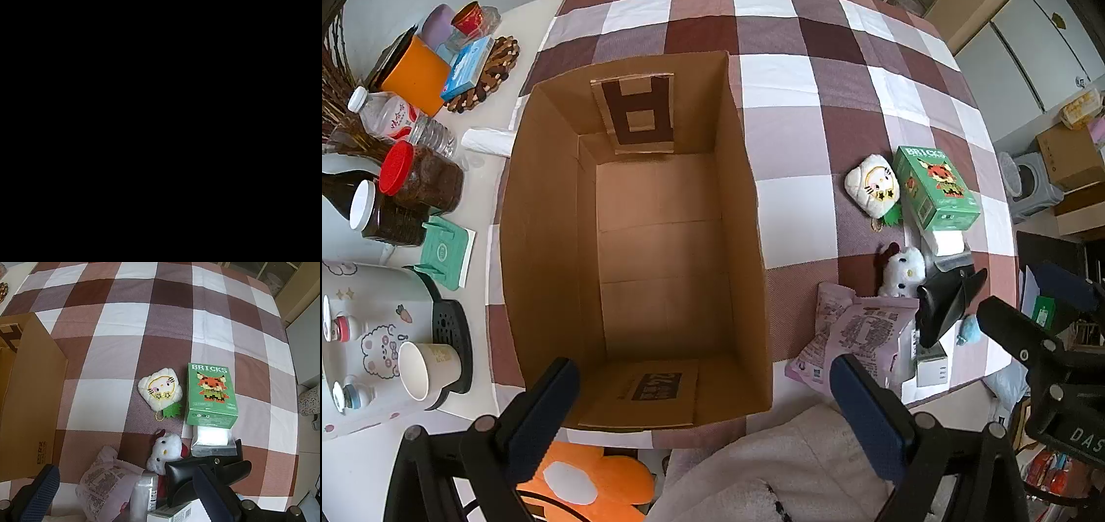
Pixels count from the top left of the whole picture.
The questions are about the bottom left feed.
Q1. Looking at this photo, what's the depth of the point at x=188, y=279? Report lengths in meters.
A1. ~0.400 meters

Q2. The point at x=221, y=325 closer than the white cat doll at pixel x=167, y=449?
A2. No

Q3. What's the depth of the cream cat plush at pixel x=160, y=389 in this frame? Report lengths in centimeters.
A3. ~28.2 centimeters

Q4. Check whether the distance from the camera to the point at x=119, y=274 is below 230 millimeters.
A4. No

